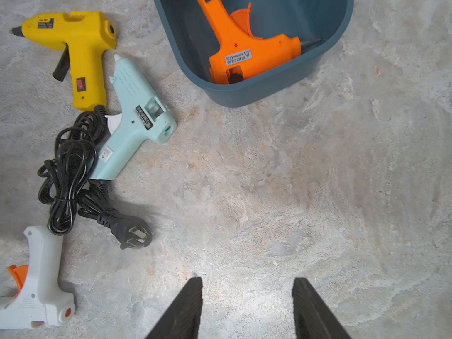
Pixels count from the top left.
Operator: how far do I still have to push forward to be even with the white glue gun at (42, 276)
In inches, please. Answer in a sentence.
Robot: In the pointing direction, the distance still to close between the jaws and the white glue gun at (42, 276) is 3.5 inches.
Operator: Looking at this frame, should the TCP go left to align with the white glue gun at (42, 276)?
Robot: Yes.
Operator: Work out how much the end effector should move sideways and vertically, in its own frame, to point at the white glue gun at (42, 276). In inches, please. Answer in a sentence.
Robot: The in-plane displacement from the gripper axis to the white glue gun at (42, 276) amounts to 9.3 inches left and 4.4 inches down.
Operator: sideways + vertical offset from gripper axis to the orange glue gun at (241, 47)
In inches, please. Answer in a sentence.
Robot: To line the gripper up with the orange glue gun at (241, 47) in its own frame, it should move 0.3 inches left and 4.2 inches up.
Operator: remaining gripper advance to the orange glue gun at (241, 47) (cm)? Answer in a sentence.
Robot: Ignoring sideways offset, the orange glue gun at (241, 47) is ahead of the fingertips along the tool axis by 18.8 centimeters.
